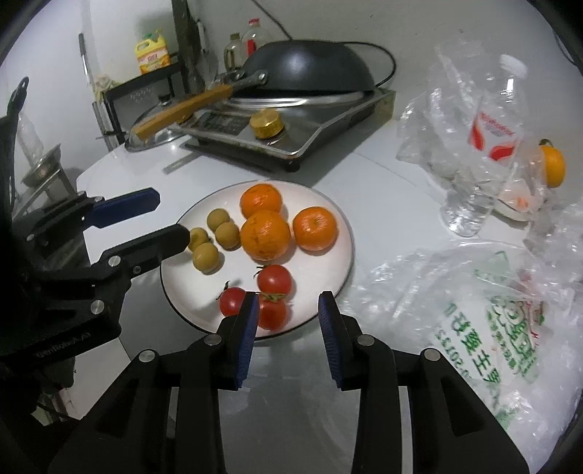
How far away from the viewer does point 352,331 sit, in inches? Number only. 3.4
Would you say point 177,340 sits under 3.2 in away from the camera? no
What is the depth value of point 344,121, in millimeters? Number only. 326
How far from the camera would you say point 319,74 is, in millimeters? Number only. 307
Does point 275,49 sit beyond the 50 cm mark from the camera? no
